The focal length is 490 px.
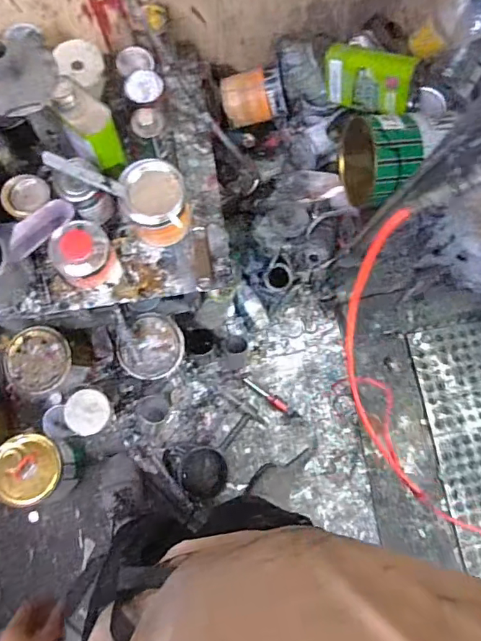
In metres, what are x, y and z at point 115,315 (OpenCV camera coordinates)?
(-0.300, -0.013, 1.165)

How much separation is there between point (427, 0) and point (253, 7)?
35.2 centimetres

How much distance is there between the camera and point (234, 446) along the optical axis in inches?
53.72

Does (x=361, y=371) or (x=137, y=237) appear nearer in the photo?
(x=137, y=237)

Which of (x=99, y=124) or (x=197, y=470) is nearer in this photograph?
(x=99, y=124)

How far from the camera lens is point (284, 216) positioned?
1173 mm

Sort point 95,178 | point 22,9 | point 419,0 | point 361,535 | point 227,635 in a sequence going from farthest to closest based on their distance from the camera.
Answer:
point 361,535
point 419,0
point 22,9
point 95,178
point 227,635

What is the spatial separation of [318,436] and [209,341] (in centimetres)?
41.8

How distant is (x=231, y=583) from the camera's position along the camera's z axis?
377mm

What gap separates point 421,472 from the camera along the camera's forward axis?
54.51 inches

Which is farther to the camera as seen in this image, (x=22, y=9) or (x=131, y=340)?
(x=131, y=340)

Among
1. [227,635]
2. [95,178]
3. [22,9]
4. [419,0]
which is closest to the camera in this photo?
[227,635]

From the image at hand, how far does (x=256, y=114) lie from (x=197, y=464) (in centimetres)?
88.2

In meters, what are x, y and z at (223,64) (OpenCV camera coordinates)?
(-0.037, -0.548, 1.040)

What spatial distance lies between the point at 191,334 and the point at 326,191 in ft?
1.74

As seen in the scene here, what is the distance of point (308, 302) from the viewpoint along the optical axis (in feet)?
4.69

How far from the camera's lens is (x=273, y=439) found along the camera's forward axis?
4.538 ft

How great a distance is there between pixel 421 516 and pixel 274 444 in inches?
17.74

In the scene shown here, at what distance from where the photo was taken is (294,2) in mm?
932

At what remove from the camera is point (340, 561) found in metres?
0.36

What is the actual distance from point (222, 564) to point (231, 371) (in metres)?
0.97

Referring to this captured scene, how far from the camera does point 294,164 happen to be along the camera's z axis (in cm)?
112.4

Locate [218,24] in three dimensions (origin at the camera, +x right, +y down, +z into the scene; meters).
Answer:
(-0.043, -0.581, 0.954)
